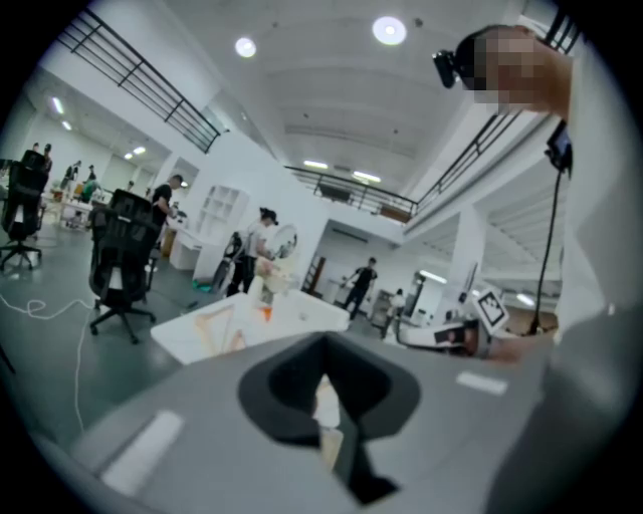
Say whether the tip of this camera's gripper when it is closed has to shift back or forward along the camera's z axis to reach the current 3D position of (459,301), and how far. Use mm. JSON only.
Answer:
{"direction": "forward", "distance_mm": 1003}

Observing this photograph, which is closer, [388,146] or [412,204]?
[412,204]

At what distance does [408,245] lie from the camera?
366.9 centimetres

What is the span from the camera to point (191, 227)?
2922 millimetres

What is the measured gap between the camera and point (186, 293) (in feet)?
5.734

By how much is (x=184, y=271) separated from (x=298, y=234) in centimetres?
235.0

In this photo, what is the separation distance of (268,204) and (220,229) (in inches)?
42.36

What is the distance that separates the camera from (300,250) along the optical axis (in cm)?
252.1

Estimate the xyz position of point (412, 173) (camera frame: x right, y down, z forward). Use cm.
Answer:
(339.8, -323.3, 481.4)

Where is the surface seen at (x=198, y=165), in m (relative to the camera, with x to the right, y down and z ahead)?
(-3.398, -2.538, 3.030)

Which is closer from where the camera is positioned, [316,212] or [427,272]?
[316,212]

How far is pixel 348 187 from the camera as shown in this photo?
4.337 metres

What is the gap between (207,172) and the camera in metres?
2.991

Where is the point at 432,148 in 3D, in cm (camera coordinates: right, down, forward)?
(309.1, -311.3, 314.1)

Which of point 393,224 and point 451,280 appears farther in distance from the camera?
point 393,224

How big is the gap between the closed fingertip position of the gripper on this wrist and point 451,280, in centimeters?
180.8

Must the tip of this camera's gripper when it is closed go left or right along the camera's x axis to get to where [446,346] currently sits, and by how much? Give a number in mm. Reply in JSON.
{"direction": "right", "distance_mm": 173}

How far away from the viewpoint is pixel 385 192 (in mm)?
3846

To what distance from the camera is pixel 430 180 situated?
12.467ft

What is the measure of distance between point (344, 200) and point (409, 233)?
2066mm

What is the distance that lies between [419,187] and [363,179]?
109.96 inches

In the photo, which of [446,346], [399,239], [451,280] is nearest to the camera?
[446,346]

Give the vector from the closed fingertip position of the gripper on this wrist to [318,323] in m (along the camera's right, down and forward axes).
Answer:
(-0.025, 0.219, 0.483)

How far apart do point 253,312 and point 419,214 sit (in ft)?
10.756

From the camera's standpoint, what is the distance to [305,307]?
2.808 ft

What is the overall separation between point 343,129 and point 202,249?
5.716 meters

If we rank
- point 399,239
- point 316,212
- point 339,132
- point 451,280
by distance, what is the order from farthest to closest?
point 339,132 → point 399,239 → point 316,212 → point 451,280
